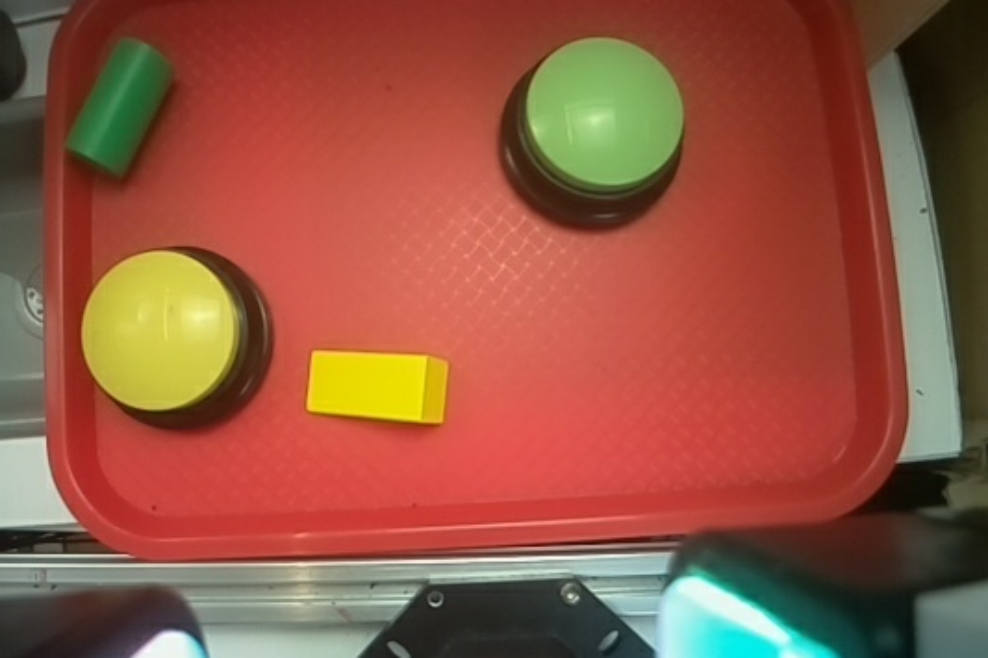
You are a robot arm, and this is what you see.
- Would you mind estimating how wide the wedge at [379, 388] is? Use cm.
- about 3.0 cm
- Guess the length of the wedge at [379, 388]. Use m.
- about 0.065 m
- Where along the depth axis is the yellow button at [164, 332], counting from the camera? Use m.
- about 0.264 m
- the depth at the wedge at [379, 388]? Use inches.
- about 10.9 in
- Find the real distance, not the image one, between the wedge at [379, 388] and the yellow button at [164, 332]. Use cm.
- about 9.7 cm
